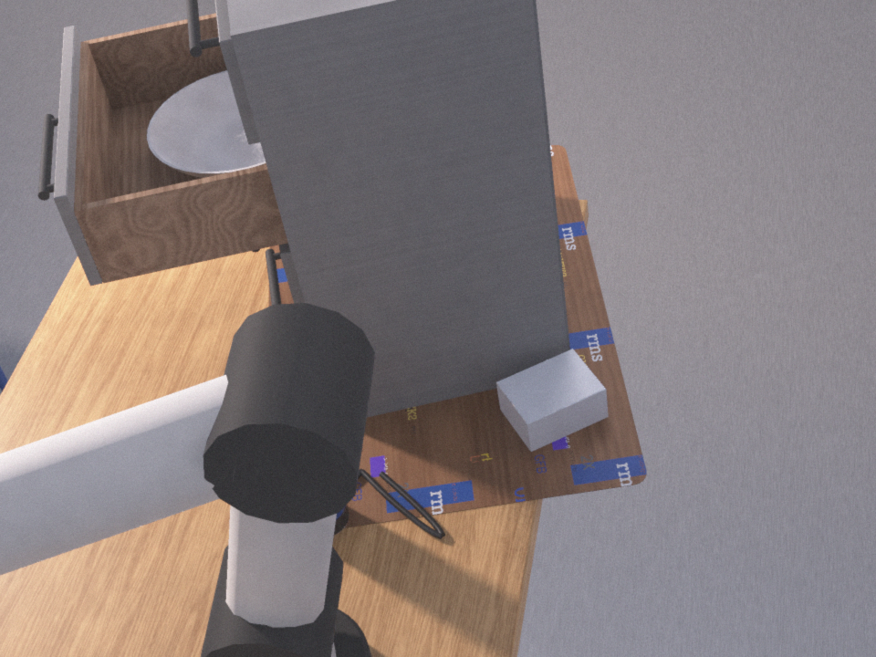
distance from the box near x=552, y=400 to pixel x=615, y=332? 1.36 m.
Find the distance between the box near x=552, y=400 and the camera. 1.36 m.
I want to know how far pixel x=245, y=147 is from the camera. 1.39 m.
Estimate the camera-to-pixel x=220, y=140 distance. 1.41 m.
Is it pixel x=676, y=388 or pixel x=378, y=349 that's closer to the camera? Pixel x=378, y=349.
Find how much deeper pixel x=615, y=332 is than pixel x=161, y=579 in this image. 1.38 m.
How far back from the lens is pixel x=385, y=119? 1.19 m.
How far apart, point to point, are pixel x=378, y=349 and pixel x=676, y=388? 1.30 m.
